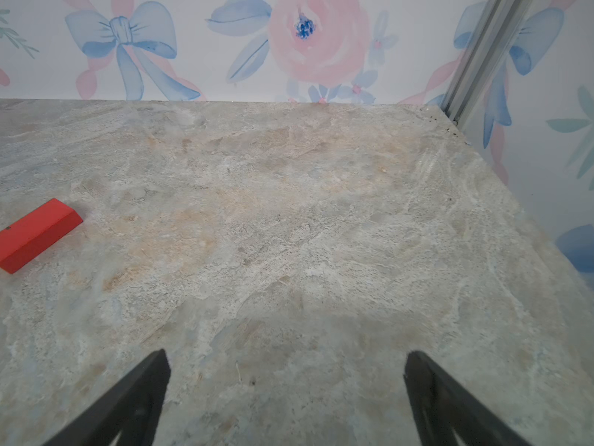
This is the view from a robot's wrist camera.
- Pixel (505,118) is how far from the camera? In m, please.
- Close to 0.334 m.
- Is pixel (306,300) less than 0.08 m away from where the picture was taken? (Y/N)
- N.
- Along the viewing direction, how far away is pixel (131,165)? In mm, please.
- 287 mm.
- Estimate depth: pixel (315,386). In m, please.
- 0.159 m or so.
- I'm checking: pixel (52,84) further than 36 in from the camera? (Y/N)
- N.
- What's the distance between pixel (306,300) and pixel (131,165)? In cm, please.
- About 25.1 cm.
